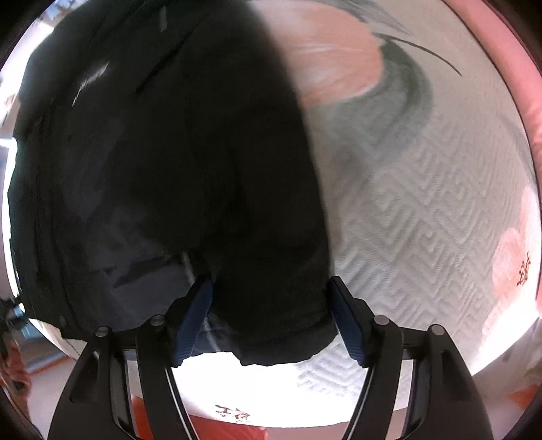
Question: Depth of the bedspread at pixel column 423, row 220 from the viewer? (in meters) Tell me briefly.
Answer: Somewhere near 0.104 m.

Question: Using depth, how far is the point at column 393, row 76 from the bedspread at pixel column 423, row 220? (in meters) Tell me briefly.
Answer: I'd say 0.105 m.

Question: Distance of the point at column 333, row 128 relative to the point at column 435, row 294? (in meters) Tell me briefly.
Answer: Roughly 0.129 m.

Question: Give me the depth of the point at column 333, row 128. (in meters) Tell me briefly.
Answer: Its depth is about 0.108 m.

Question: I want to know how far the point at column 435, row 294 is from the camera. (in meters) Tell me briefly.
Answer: 0.102 m or so.

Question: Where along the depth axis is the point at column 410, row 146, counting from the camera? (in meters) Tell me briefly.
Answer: It's 0.103 m away.

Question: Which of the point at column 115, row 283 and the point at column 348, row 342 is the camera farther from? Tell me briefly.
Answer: The point at column 115, row 283, it's more distant.

